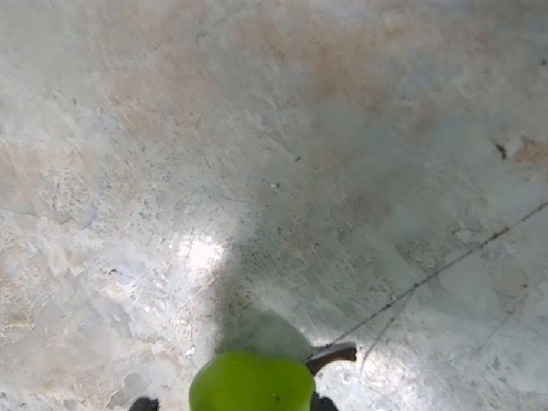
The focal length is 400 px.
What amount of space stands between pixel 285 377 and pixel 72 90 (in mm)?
97

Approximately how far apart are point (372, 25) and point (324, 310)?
72 millimetres

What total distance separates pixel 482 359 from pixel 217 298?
2.90 inches

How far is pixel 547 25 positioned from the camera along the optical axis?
3.74 inches

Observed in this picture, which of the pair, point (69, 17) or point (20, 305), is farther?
point (20, 305)

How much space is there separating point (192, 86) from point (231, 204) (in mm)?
33

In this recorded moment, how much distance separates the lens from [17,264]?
4.97 inches

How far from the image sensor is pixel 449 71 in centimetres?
9.9

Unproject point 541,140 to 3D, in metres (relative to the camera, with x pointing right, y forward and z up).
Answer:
(0.062, 0.101, 0.015)

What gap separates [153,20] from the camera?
10.3cm

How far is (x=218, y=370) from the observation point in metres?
0.109

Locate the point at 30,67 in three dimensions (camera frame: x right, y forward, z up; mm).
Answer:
(-72, 109, 38)

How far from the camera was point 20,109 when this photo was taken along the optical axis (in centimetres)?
11.3

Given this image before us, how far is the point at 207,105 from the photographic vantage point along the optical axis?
4.21 inches

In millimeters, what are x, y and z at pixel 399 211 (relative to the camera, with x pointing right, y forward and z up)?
(32, 108, -1)

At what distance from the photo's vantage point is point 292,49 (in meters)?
0.101

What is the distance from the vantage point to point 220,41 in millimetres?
103

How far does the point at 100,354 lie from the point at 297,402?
0.223 feet

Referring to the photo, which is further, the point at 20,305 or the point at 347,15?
the point at 20,305
